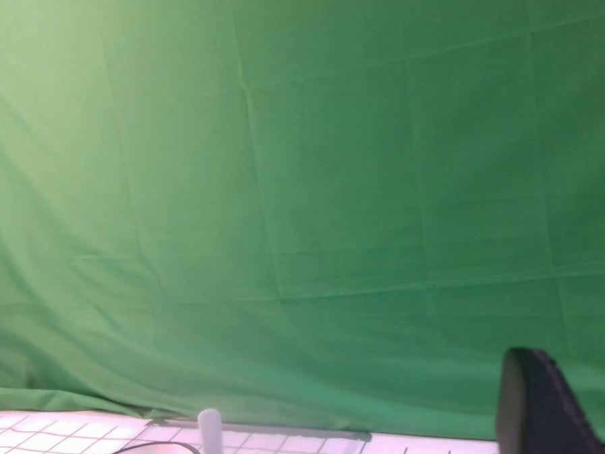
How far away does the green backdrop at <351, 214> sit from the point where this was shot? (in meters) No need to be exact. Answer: approximately 0.71m
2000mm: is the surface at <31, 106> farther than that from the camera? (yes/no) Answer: no
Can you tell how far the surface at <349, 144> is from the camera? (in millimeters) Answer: approximately 697mm
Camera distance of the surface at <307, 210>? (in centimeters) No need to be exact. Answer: approximately 73cm
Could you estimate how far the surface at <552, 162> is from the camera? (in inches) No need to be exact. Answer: approximately 24in
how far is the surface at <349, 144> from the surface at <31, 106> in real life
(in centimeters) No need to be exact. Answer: approximately 45cm
